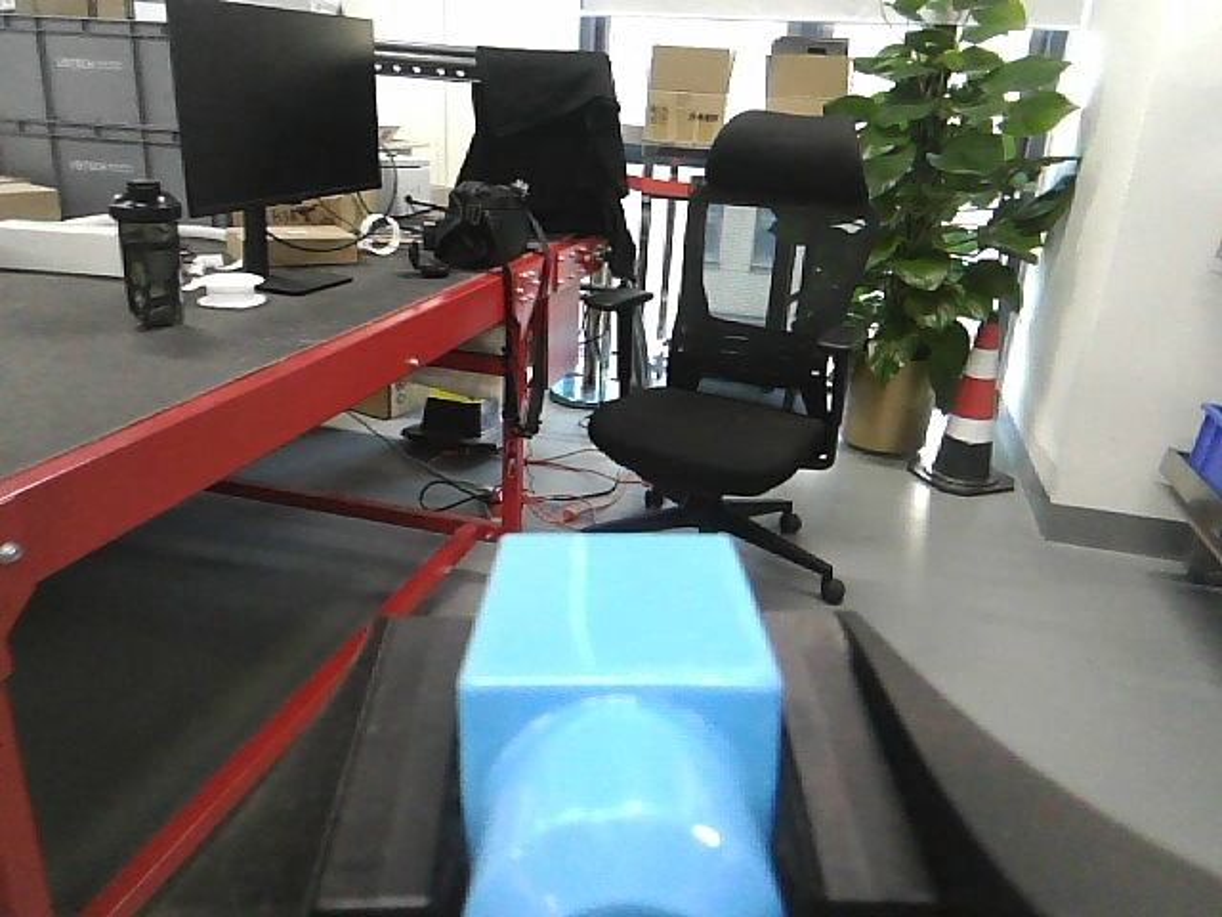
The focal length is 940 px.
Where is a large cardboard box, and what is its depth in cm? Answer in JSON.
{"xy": [690, 77], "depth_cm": 294.5}
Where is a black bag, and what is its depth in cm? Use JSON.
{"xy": [485, 228], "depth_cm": 188.0}
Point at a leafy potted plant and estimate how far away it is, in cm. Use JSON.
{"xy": [951, 172], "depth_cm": 268.5}
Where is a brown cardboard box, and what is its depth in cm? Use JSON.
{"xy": [44, 205], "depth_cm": 193.5}
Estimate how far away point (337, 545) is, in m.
2.366
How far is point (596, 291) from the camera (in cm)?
238.7
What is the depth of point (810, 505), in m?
2.690
